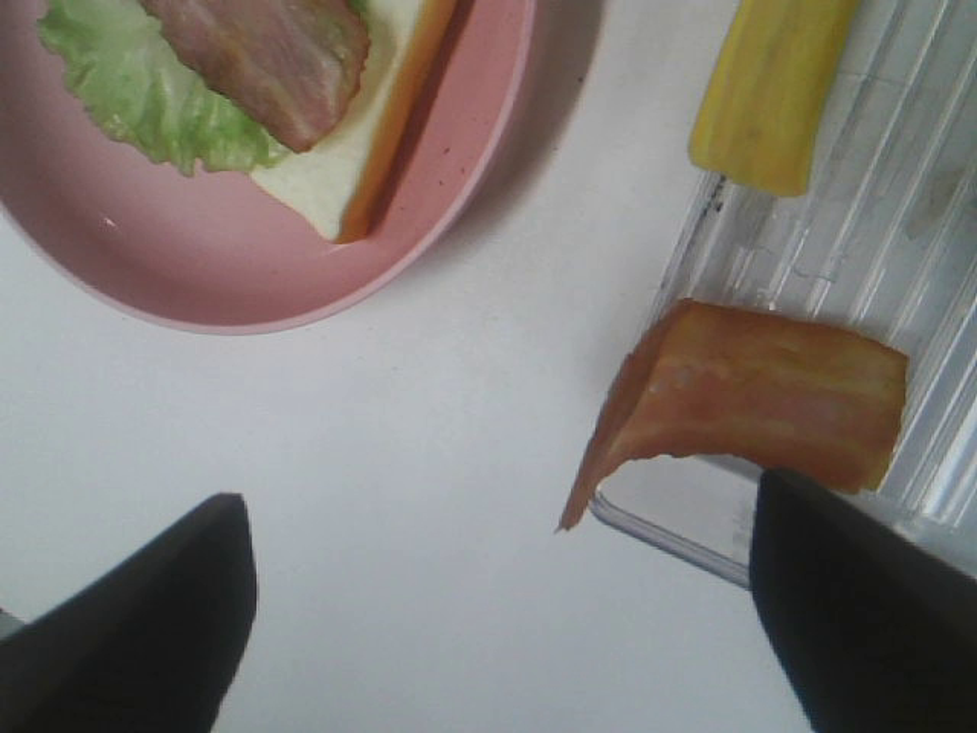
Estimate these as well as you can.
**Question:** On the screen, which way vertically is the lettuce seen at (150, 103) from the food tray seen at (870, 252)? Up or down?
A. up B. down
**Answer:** A.

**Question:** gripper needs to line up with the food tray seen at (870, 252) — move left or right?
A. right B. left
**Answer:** A.

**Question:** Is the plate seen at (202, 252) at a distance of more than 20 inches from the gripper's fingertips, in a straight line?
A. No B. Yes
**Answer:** A.

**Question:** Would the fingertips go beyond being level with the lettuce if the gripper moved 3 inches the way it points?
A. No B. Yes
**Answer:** A.

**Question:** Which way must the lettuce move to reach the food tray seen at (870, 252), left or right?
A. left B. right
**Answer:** B.

